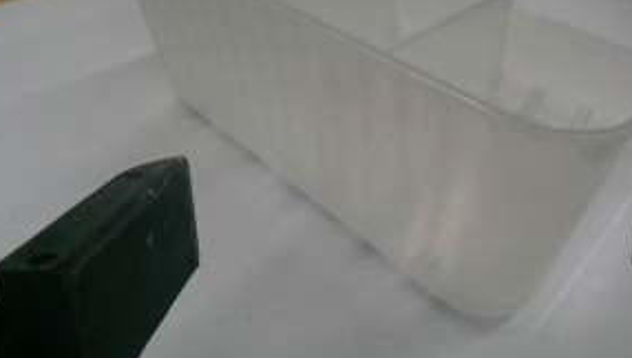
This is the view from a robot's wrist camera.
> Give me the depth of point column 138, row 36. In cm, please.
~33.1cm
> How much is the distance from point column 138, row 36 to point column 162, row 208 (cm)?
~28.1cm
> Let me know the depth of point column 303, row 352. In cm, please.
~16.5cm
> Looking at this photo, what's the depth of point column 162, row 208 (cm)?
~8.6cm
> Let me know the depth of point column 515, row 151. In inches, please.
~4.2in
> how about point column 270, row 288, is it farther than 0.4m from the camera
no
